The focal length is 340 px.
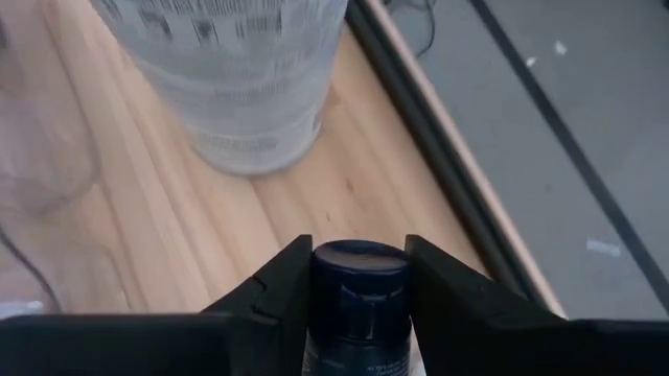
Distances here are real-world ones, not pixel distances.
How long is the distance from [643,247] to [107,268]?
5.254 ft

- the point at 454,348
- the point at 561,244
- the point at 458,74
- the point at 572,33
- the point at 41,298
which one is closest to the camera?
the point at 454,348

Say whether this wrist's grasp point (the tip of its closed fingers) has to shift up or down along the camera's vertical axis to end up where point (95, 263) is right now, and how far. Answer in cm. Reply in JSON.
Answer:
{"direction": "down", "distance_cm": 3.0}

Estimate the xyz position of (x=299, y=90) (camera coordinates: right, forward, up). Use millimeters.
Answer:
(-15, 153, 45)

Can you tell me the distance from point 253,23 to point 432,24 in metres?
1.419

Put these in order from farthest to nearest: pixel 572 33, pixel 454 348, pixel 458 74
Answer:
pixel 572 33, pixel 458 74, pixel 454 348

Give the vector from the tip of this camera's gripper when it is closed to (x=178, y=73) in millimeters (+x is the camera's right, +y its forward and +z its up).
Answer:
(-69, 19, 63)

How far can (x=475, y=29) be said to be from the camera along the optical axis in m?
1.349

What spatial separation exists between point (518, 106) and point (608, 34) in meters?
0.592

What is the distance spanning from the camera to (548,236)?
3.834 feet

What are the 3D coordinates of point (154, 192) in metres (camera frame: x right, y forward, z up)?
(-0.125, 0.237, -0.002)

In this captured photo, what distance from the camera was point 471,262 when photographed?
0.252 meters

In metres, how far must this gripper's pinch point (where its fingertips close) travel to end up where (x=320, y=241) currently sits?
0.137

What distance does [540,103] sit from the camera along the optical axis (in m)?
1.299

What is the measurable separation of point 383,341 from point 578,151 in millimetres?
1508

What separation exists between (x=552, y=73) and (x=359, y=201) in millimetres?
1463

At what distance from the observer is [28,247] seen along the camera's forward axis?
0.218 metres

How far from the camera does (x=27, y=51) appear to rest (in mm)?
250

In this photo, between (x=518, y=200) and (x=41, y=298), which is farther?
(x=518, y=200)

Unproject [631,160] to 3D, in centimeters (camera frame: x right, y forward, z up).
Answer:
(115.1, 128.7, 11.5)

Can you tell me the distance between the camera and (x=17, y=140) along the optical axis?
0.233m

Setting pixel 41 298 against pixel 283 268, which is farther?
pixel 41 298

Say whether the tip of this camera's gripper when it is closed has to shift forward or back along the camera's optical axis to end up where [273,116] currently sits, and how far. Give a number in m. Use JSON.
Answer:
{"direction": "forward", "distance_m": 0.054}

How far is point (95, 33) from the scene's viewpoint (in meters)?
0.261

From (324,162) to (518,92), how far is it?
131.8cm

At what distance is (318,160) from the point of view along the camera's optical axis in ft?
0.846

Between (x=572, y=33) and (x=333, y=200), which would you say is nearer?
(x=333, y=200)
